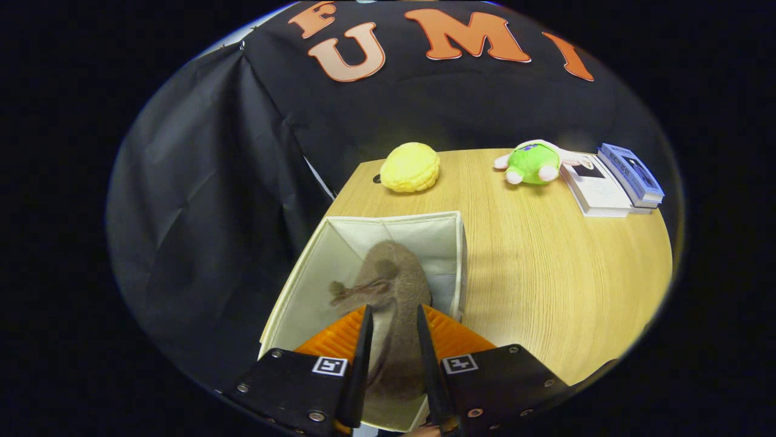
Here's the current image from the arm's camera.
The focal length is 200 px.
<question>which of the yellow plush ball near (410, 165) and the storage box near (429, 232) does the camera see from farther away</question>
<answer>the yellow plush ball</answer>
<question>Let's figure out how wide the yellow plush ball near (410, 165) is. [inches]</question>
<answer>I'd say 5.9 in.</answer>
